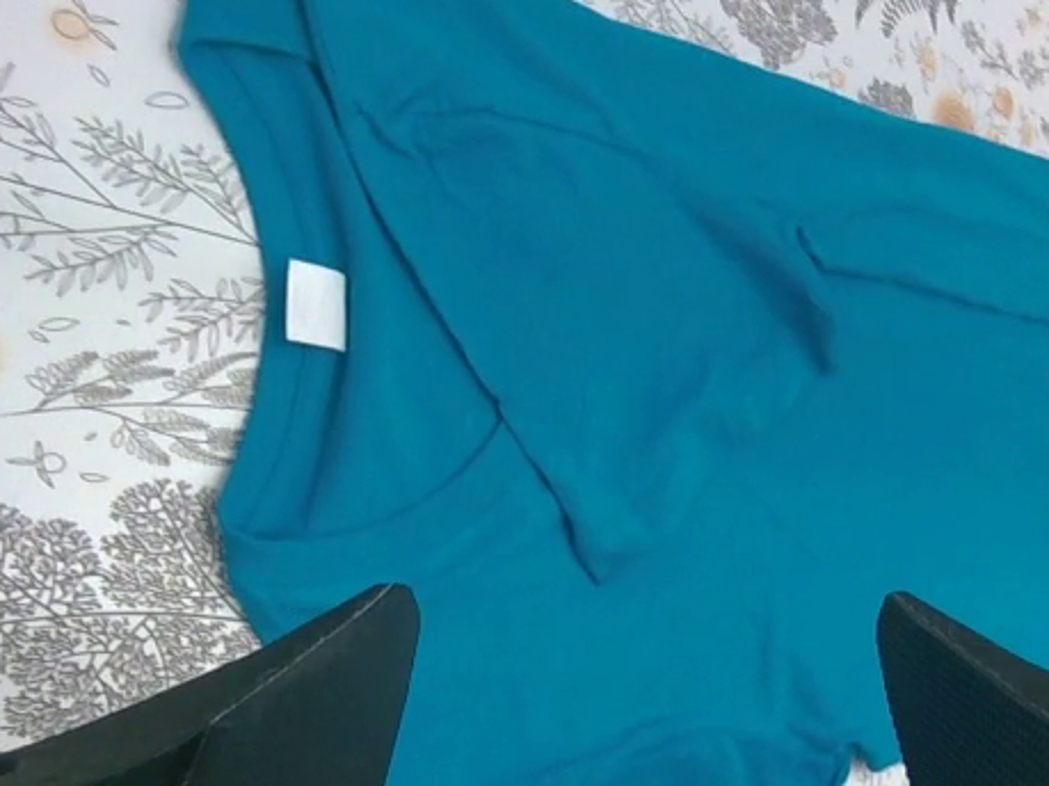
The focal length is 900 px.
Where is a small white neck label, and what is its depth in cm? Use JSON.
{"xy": [311, 284], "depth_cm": 29.0}
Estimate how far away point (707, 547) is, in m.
0.392
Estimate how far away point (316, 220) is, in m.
0.292
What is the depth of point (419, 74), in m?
0.309
